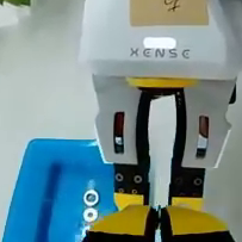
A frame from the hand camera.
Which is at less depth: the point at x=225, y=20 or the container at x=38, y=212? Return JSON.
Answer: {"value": "point at x=225, y=20"}
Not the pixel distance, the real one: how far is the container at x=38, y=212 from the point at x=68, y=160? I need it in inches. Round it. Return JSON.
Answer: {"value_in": 3}
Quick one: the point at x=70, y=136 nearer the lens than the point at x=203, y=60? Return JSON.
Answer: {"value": false}
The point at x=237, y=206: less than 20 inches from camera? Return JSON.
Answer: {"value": true}
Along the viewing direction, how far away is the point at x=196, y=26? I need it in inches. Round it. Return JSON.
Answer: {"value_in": 3}
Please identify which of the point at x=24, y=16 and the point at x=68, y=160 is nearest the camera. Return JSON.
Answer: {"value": "point at x=68, y=160"}
